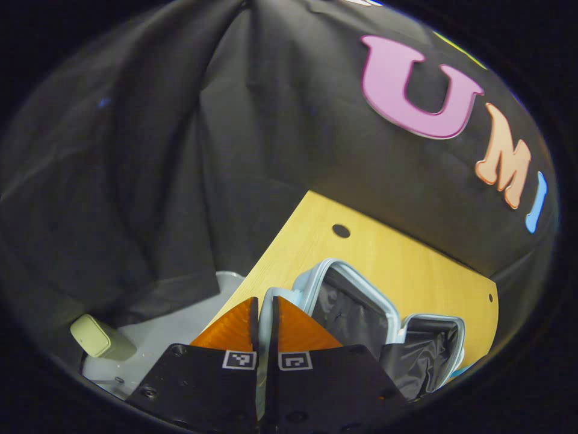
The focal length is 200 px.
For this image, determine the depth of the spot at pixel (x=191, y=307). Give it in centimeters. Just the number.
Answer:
82.0
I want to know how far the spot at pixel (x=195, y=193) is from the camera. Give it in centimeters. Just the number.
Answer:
59.7
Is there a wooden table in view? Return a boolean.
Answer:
true
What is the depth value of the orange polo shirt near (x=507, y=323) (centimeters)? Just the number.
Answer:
no orange polo shirt in view
